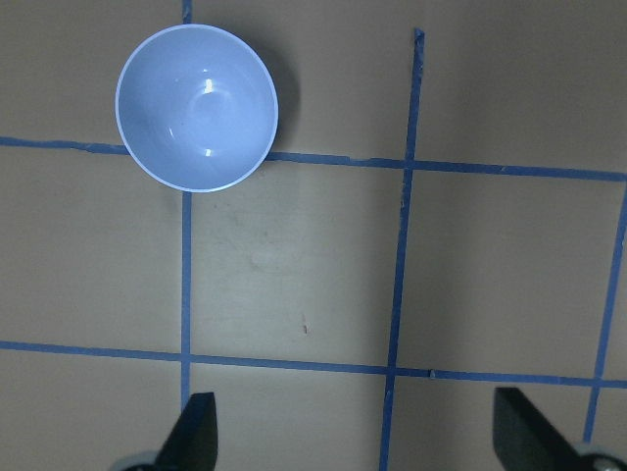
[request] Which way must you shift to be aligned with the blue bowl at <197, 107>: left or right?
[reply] Left
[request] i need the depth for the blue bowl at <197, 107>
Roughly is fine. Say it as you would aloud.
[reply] Forty-seven centimetres
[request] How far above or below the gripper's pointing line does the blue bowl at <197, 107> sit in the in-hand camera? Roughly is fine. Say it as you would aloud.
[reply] Sixteen centimetres up
